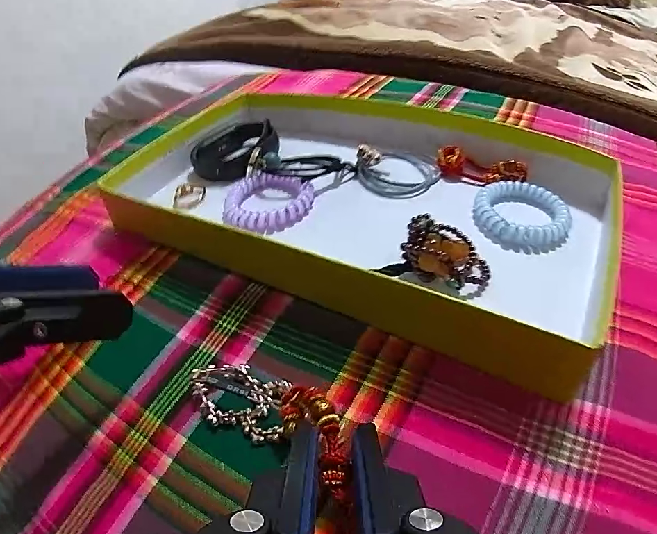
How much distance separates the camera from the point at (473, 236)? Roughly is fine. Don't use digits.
twenty-one centimetres
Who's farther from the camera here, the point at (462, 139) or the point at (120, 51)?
the point at (120, 51)
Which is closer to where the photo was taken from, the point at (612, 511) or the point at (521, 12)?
the point at (612, 511)
